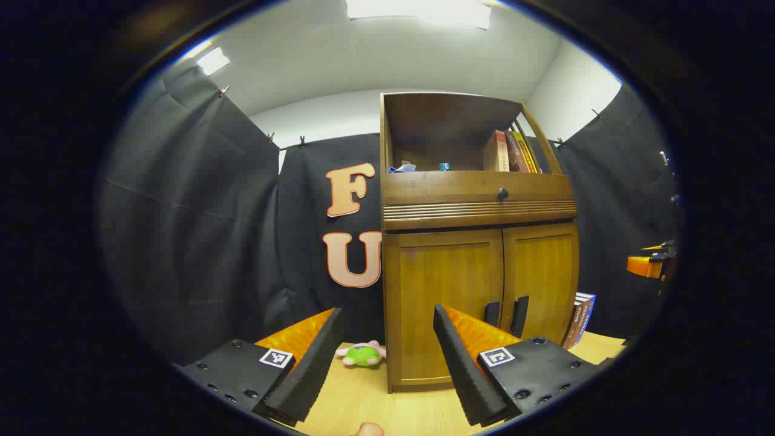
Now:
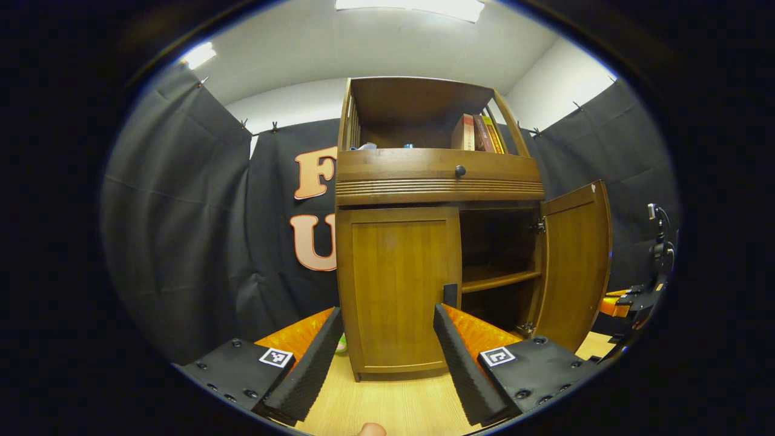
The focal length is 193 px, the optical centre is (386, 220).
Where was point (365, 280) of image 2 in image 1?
[411, 302]
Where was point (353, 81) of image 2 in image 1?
[386, 97]
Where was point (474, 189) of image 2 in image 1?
[515, 211]
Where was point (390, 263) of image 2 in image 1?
[436, 286]
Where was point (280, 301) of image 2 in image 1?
hidden
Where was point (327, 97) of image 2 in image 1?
[354, 111]
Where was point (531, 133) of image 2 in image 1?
[556, 144]
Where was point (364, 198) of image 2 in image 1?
[412, 223]
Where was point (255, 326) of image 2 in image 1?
hidden
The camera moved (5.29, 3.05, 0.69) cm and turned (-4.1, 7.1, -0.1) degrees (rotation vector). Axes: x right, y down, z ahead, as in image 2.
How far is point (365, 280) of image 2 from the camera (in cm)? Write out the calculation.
Match in image 1: (411, 302)
Lens distortion: too large to triangulate
Depth ~ 41.1 cm
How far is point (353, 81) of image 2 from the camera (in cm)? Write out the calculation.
Match in image 1: (386, 97)
Lens distortion: too large to triangulate
Depth ~ 58.9 cm
